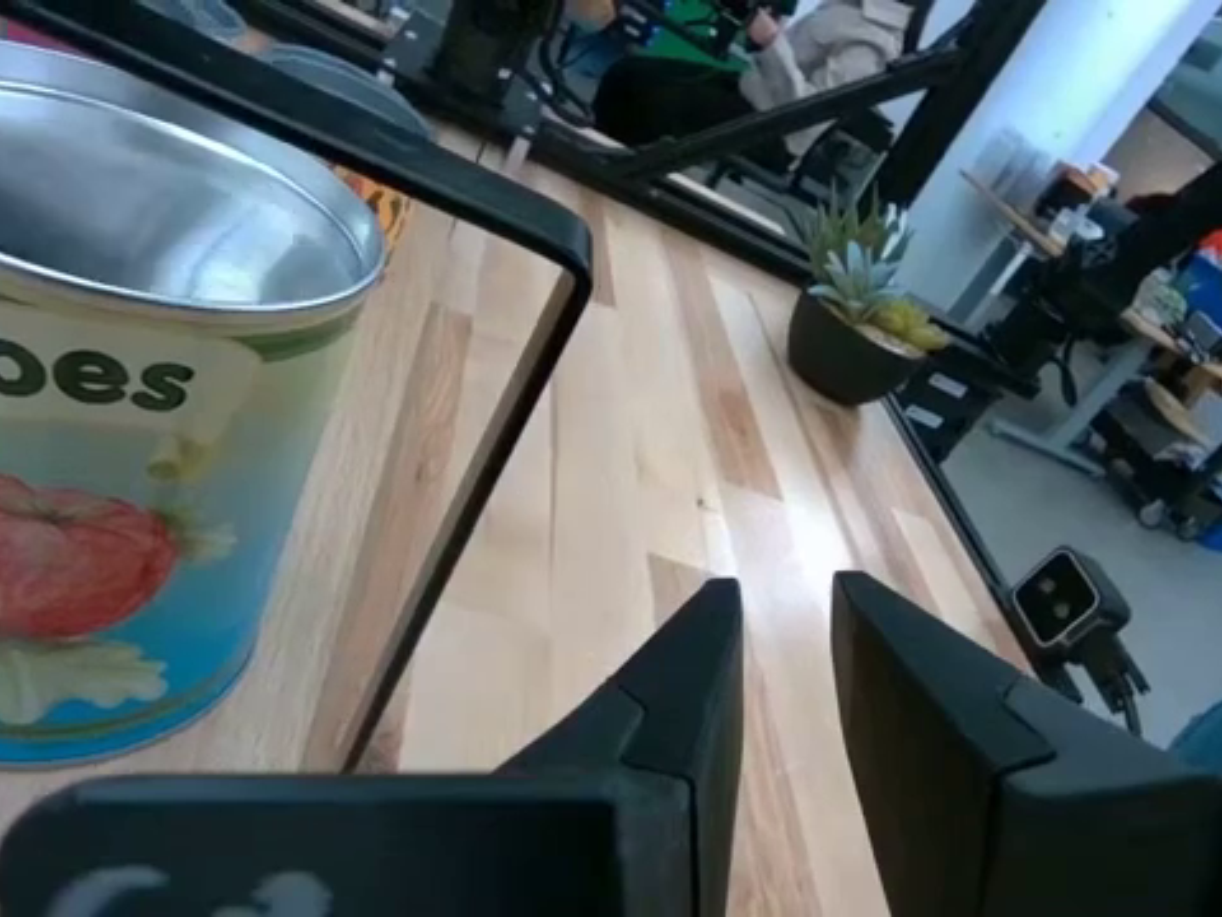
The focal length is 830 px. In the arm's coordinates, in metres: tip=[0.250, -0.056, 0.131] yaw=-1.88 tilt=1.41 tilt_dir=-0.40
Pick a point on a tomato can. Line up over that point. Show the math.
Tomato can: pixel (136, 253)
Going straight down, the gripper lands: below the picture
Gap right in the picture ≈ -0.096 m
Gap up in the picture ≈ 0.025 m
Picture right, in the arm's axes = (cos(yaw), sin(yaw)) = (cos(-1.88), sin(-1.88)) = (-0.304, -0.953)
Picture up, in the arm's axes = (-sin(yaw), cos(yaw)) = (0.953, -0.304)
Move = gap right * picture right + gap up * picture up = -0.096 * (-0.304, -0.953) + 0.025 * (0.953, -0.304) = (0.053, 0.084) m
Target = tip + move = (0.250, -0.056) + (0.053, 0.084) = (0.303, 0.028) m
Distance to move = sqrt(0.053^2 + 0.084^2) = 0.099 m
Lined up already (within 0.02 m)? 0.099 >= 0.02, so no
